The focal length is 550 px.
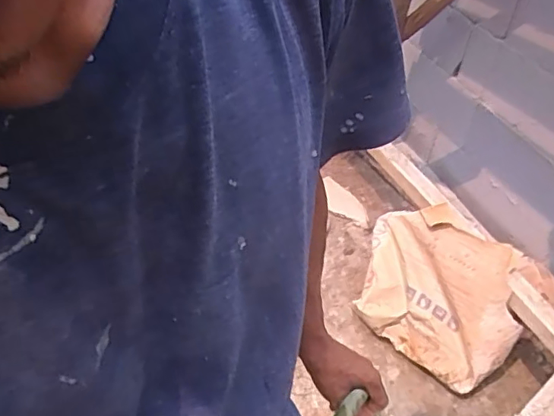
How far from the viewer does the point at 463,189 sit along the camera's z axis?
5.865 ft

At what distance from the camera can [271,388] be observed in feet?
1.113

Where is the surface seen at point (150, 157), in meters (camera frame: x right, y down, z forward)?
(-0.050, -0.020, 0.217)

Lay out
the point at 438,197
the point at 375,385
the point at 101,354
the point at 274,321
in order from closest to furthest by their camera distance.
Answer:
the point at 101,354 → the point at 274,321 → the point at 375,385 → the point at 438,197

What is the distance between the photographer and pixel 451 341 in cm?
134.6

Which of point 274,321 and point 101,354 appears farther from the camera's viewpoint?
point 274,321

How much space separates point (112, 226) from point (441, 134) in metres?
1.736

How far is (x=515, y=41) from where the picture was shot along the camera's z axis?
1.455 m

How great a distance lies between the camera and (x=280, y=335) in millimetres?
329

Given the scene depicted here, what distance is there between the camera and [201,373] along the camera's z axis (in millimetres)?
288

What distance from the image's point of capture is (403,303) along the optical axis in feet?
4.641

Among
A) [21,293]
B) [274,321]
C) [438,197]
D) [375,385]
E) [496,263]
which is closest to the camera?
[21,293]

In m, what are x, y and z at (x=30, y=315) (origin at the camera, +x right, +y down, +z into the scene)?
(-0.091, 0.040, 0.201)

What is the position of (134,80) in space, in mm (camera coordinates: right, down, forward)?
(-52, -47, 200)

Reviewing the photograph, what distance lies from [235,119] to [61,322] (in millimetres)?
111

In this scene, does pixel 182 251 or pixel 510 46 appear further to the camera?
pixel 510 46

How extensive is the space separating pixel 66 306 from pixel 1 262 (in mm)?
37

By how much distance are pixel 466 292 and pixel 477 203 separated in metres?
0.512

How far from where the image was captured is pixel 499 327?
1.280 m

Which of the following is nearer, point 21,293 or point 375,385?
point 21,293

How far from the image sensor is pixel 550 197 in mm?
1480

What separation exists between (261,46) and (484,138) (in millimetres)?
1563

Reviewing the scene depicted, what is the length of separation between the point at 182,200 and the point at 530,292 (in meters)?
1.216
